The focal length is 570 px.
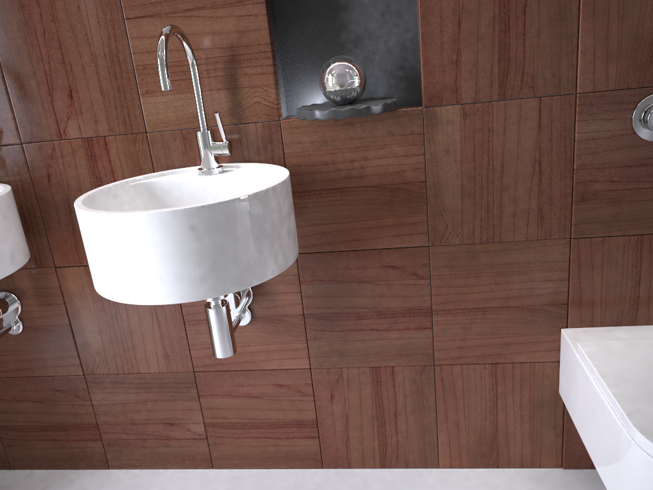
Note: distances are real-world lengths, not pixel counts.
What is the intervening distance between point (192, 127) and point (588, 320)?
103cm

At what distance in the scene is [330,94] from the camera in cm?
119

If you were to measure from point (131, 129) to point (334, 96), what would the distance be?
19.2 inches

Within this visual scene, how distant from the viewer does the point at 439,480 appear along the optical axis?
1.48 metres

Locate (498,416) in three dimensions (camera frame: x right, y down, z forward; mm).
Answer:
(440, 439, 1448)

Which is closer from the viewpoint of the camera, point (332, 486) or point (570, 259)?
point (570, 259)

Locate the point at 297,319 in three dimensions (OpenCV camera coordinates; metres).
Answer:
(-0.07, 0.19, 1.42)

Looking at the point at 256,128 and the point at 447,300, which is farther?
the point at 447,300

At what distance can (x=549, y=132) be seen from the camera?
121 cm

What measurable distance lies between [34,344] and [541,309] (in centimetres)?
132

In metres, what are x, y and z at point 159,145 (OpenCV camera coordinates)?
(-0.39, -0.23, 1.32)

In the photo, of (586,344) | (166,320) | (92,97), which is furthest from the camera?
(166,320)

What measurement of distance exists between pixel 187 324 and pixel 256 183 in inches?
18.0

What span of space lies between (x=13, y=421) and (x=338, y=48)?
1382 mm

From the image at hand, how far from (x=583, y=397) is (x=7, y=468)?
162cm

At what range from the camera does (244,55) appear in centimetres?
123

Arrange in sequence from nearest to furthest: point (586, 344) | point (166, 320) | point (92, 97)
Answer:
point (586, 344) < point (92, 97) < point (166, 320)

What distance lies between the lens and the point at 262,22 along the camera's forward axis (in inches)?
47.3

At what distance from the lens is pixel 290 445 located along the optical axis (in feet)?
5.09

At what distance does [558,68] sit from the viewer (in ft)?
3.83

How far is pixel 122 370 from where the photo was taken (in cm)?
153

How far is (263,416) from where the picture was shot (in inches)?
60.2

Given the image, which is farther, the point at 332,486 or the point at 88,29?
the point at 332,486
